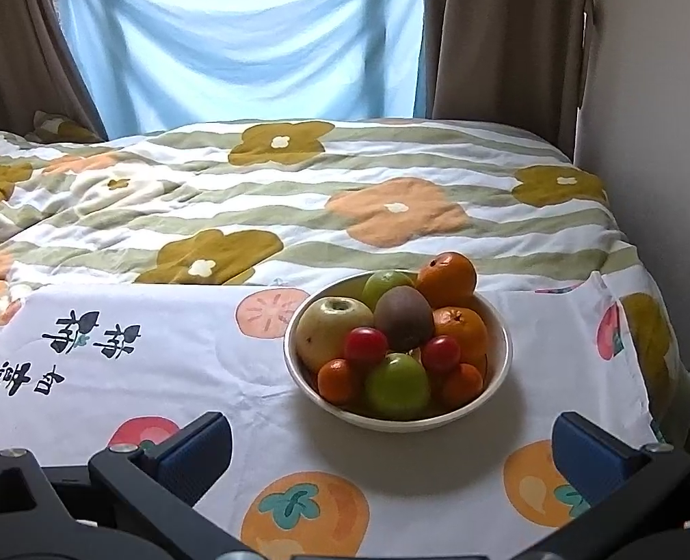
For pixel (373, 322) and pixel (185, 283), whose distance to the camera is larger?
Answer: pixel (185, 283)
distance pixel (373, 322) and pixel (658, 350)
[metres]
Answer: Around 0.534 m, point to point.
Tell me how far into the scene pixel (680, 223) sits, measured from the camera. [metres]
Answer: Depth: 0.957 m.
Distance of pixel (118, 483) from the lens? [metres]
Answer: I'd say 0.076 m.
